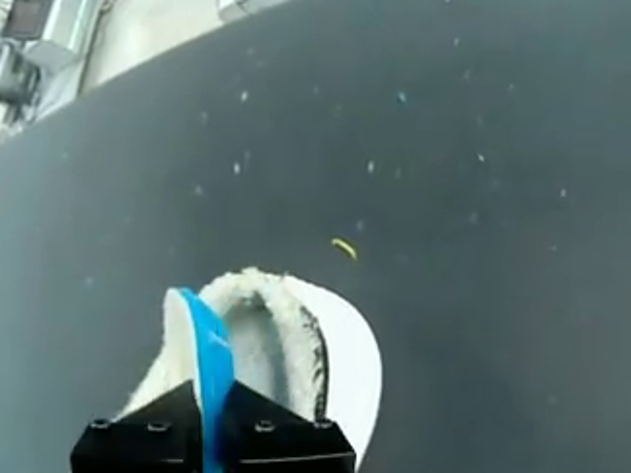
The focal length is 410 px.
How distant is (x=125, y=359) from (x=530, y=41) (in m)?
0.277

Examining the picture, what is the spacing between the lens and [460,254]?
16.0 centimetres

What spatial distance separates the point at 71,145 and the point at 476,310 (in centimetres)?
31.5

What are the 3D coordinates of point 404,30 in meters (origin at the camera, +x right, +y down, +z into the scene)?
(0.050, -0.101, 0.186)

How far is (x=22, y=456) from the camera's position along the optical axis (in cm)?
24.9

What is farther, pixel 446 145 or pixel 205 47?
pixel 205 47

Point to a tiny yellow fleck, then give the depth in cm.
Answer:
[345,248], 18.0 cm

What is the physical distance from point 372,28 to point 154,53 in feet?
4.856

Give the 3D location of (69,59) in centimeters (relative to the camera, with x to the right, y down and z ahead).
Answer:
(-107.4, -83.4, 151.0)

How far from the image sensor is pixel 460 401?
147 millimetres

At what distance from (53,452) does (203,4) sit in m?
1.536

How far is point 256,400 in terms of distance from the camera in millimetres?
100

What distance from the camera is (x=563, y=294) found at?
0.139m

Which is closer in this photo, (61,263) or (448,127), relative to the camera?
(448,127)

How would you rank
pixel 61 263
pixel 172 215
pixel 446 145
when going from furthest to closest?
1. pixel 61 263
2. pixel 172 215
3. pixel 446 145

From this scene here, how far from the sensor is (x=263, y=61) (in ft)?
0.718

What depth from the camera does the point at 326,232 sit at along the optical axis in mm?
185

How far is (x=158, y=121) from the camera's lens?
0.807 ft
